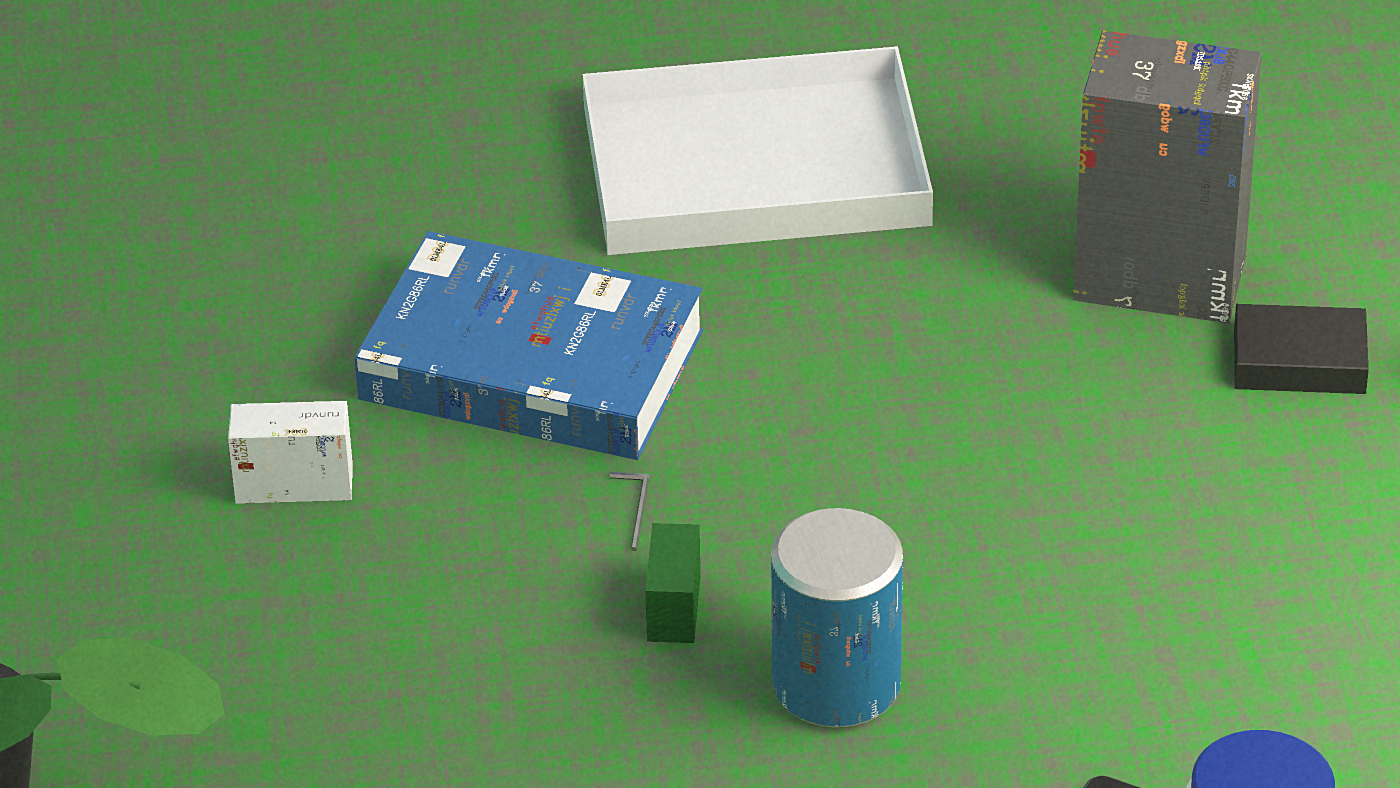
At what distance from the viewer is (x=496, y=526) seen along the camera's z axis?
2847mm

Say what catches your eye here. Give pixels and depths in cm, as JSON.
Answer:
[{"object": "box", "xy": [1165, 175], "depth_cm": 290.4}, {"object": "hex key", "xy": [640, 504], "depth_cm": 285.4}]

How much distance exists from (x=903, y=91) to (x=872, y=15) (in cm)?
11.3

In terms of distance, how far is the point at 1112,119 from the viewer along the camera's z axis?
2.88 metres

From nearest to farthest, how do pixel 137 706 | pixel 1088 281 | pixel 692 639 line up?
pixel 137 706 → pixel 692 639 → pixel 1088 281

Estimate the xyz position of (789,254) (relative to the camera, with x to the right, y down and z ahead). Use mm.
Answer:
(57, -89, 3028)

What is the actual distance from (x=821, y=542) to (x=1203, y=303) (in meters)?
0.41

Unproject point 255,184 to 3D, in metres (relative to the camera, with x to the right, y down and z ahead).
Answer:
(-0.288, -0.136, 3.089)

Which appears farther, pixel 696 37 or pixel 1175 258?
pixel 696 37

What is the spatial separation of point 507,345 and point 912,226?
295 mm

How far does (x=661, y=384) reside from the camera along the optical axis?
2.91 metres

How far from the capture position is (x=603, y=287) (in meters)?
2.95

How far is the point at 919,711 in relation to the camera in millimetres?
2728

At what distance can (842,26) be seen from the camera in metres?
3.20

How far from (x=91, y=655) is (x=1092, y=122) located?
0.72m

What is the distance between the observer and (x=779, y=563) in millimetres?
2664

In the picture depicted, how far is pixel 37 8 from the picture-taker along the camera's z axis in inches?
127.22

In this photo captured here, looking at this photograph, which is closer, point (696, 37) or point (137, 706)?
point (137, 706)
